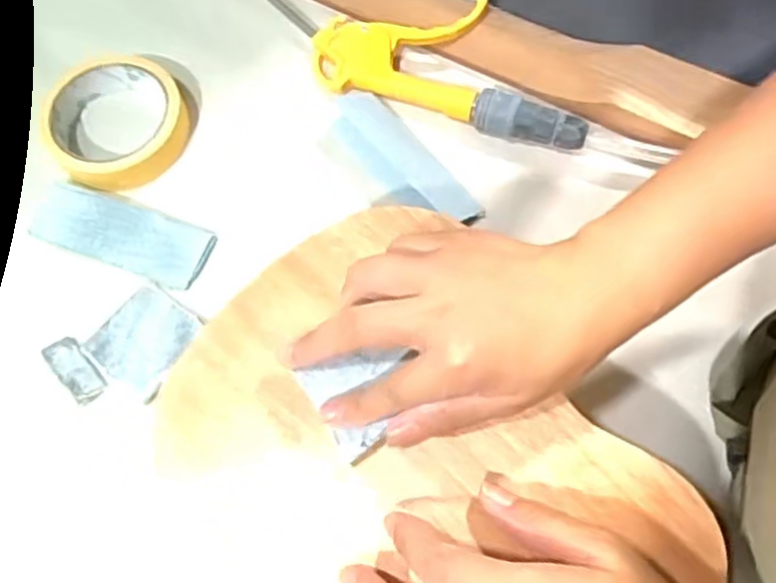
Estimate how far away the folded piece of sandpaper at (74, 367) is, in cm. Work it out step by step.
Opposite edges: (53, 343), (96, 398)
Actual size ≈ 4.1 cm
Size in the image = √((96 − 53)² + (398 − 343)²) = 70 px
Focal length ≈ 720 px
Distance from the camera = focal length × actual size / size in the image = 720 × 4.1 / 70 = 42.2 cm
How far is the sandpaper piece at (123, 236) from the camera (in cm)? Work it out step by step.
Opposite edges: (40, 202), (205, 264)
Actual size ≈ 11.2 cm
Size in the image = √((205 − 40)² + (264 − 202)²) = 176 px
Distance from the camera = focal length × actual size / size in the image = 720 × 11.2 / 176 = 45.8 cm
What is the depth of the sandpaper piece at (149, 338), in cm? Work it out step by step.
Opposite edges: (172, 296), (111, 379)
Actual size ≈ 6.2 cm
Size in the image = √((172 − 111)² + (379 − 296)²) = 103 px
Distance from the camera = focal length × actual size / size in the image = 720 × 6.2 / 103 = 43.3 cm
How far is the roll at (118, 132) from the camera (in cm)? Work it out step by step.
Opposite edges: (39, 123), (197, 123)
Actual size ≈ 10.6 cm
Size in the image = 197 − 39 = 158 px
Distance from the camera = focal length × actual size / size in the image = 720 × 10.6 / 158 = 48.3 cm
